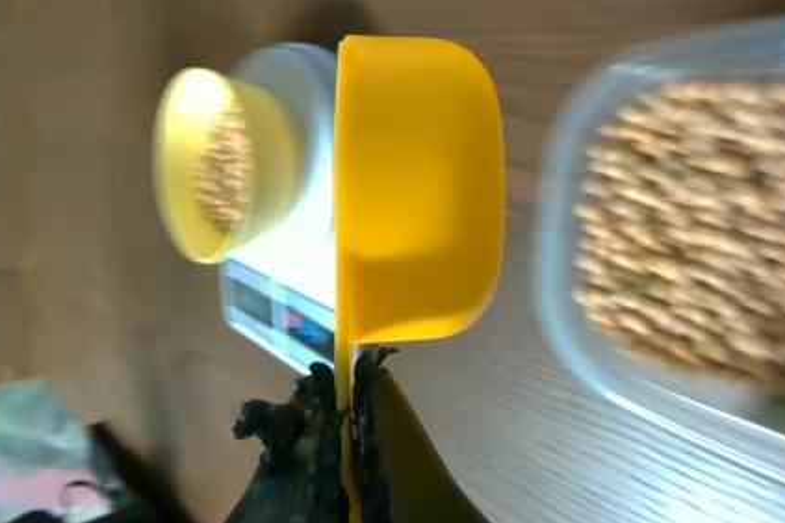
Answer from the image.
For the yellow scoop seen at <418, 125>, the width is 3 cm.
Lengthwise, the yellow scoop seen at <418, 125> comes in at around 5 cm.
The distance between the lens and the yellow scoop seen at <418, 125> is 10 cm.
